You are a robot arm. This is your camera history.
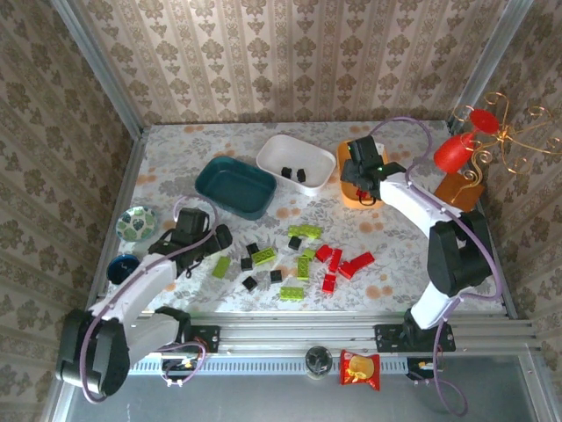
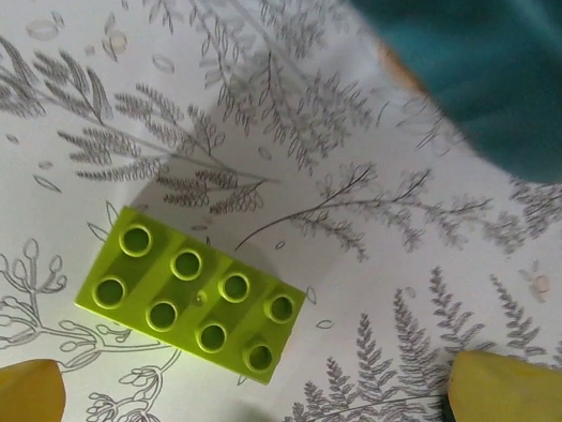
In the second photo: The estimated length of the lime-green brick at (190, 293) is 2.4 inches.
